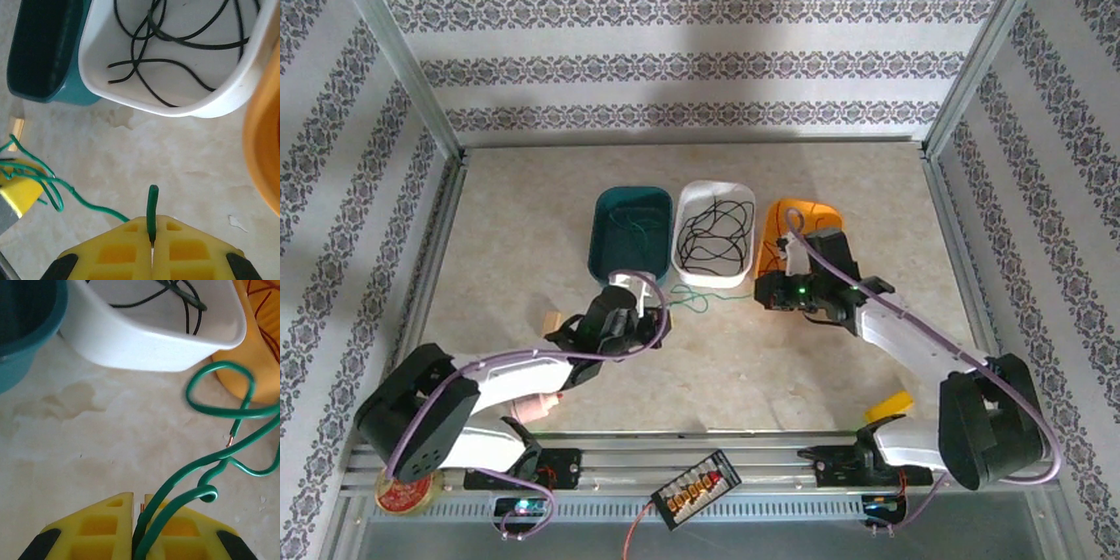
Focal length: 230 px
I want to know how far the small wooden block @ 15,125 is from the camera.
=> roughly 408 mm
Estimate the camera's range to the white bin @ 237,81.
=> roughly 122 mm
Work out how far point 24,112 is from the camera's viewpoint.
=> roughly 422 mm
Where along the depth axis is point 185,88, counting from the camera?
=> roughly 212 mm
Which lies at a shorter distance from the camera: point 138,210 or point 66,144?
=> point 138,210
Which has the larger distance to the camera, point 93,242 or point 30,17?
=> point 30,17
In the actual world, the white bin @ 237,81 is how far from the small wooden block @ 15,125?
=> roughly 394 mm
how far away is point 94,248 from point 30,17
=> roughly 359 mm
